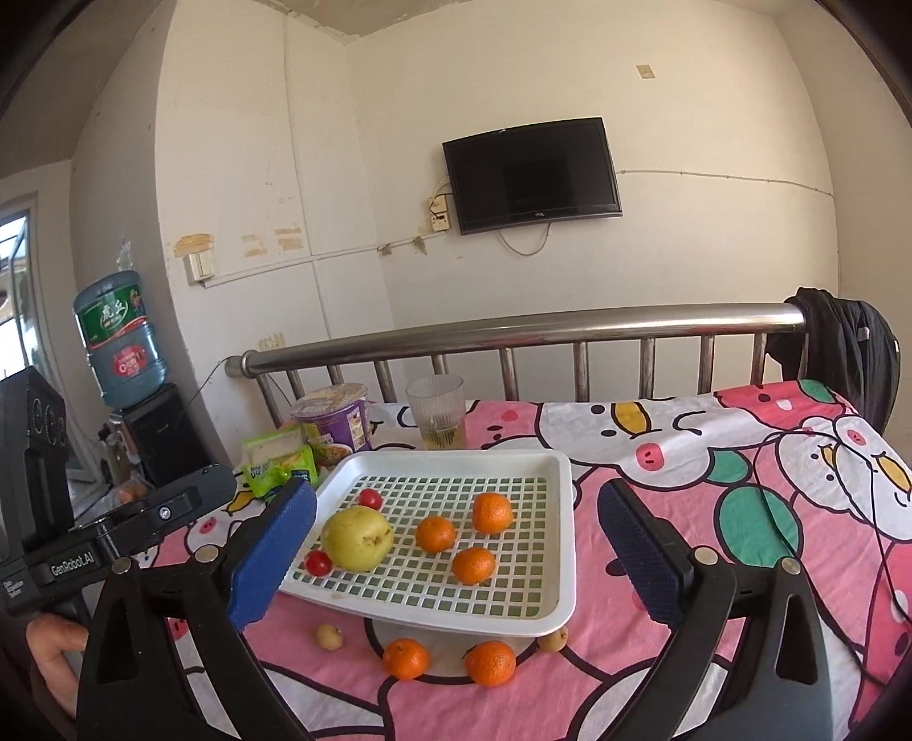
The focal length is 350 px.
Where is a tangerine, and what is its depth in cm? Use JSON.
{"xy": [492, 511], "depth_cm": 33.2}
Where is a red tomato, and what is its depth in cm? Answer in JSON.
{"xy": [318, 562], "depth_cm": 30.9}
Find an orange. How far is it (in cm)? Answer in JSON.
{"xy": [492, 659], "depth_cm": 19.5}
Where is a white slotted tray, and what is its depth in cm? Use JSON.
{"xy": [530, 598], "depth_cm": 26.3}
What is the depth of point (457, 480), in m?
0.447
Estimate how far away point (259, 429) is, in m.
1.037
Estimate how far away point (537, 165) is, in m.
1.302
